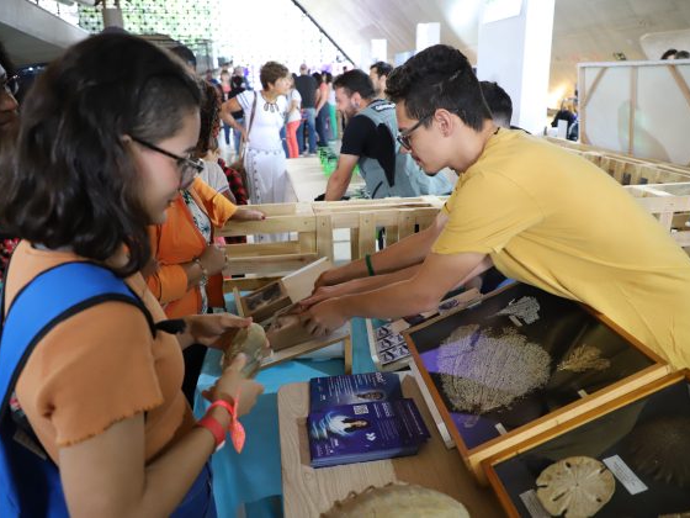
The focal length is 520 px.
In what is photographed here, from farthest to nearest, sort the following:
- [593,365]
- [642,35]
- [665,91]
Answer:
1. [642,35]
2. [665,91]
3. [593,365]

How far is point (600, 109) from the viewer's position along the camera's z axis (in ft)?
12.4

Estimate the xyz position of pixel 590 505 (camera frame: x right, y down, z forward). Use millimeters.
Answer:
(341, 341, 715)

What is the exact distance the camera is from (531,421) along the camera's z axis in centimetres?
85

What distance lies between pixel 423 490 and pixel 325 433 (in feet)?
1.00

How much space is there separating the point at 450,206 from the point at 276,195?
3616mm

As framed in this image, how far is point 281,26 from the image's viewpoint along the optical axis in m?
25.9

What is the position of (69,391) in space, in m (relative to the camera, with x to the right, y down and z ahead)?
(-0.31, 0.15, 0.60)

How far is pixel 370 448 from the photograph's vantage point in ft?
3.34

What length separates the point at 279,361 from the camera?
146 cm

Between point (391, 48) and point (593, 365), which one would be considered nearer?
point (593, 365)

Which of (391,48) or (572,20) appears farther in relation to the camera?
(391,48)

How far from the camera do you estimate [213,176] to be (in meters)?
2.68

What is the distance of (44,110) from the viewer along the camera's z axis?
0.65 meters

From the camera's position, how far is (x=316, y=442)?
105 cm

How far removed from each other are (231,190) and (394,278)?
1569 mm

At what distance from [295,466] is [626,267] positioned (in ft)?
2.86

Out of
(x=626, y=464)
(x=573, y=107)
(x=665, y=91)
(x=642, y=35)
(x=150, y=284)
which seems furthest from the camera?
(x=573, y=107)

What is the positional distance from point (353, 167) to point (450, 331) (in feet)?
6.76

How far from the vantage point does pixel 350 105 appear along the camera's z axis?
3.63 m

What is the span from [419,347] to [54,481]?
72 centimetres

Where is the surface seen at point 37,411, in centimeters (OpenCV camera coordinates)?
(-37, 18, 63)

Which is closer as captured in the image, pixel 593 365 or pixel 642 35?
pixel 593 365
